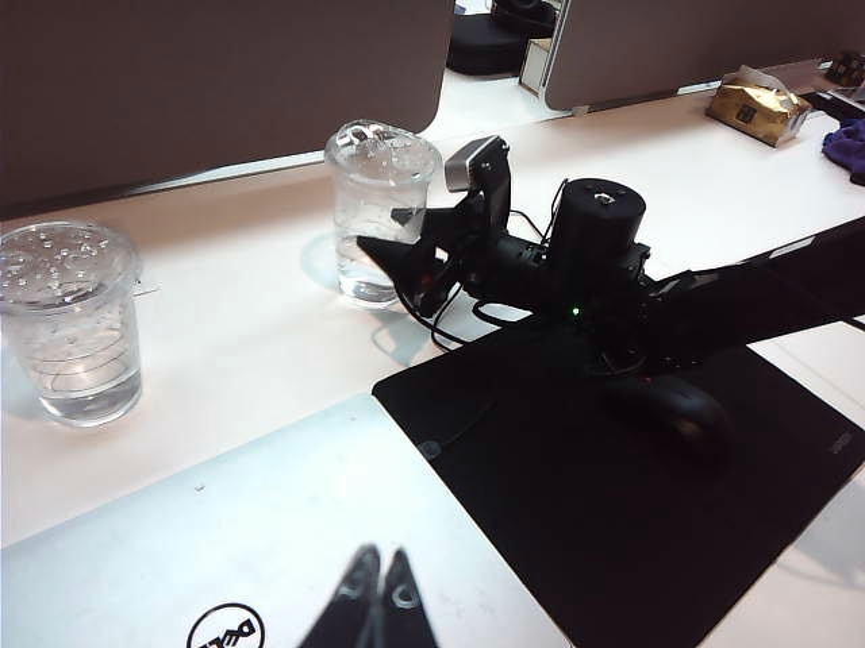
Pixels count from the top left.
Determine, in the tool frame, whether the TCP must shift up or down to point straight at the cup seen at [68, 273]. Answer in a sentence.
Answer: In the gripper frame, the vertical direction toward the cup seen at [68, 273] is down.
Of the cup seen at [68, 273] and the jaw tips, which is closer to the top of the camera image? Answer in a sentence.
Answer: The cup seen at [68, 273] is nearer the top of the camera image than the jaw tips.
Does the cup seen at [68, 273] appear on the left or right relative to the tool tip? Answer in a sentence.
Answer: The lateral correction needed for the cup seen at [68, 273] is to the left.
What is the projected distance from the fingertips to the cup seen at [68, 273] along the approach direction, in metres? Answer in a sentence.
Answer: The remaining forward travel before the fingers are even with the cup seen at [68, 273] is 0.280 m.
